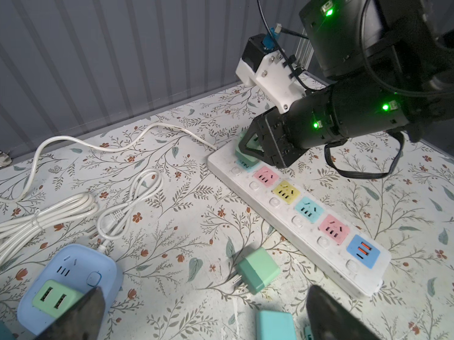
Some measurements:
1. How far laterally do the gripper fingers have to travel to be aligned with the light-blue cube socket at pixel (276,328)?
Right: 8.4 centimeters
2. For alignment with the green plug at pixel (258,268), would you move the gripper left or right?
Right
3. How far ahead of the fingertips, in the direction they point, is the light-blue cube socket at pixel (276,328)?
About 7.7 centimeters
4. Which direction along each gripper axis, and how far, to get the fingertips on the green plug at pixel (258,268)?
Right: 7.3 centimeters / down: 13.2 centimeters / forward: 13.2 centimeters
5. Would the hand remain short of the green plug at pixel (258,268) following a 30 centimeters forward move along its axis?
No
